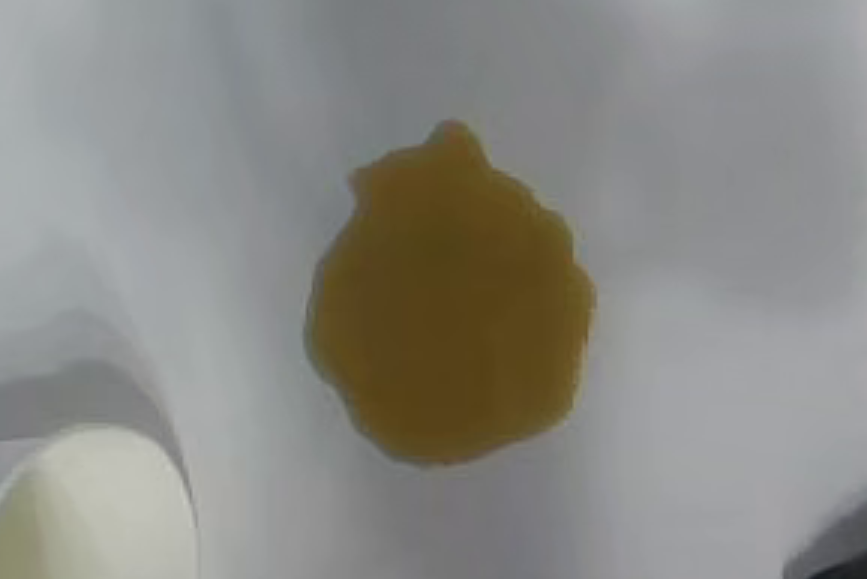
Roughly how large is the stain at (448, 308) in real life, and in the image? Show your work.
True size ~ 6.6 cm
Opposite edges: (373, 163), (518, 443)
Apparent size = sqrt((518 - 373)**2 + (443 - 163)**2) = 315 px
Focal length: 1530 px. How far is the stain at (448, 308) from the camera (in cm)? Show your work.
Distance from the camera = focal length * true size / apparent size = 1530 * 6.6 / 315 = 32.1 cm
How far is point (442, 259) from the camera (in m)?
0.317
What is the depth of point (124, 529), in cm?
35.2
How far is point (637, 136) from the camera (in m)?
0.301
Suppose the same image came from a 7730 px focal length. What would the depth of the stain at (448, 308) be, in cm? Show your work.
Distance from the camera = focal length * true size / apparent size = 7730 * 6.6 / 315 = 162.0 cm
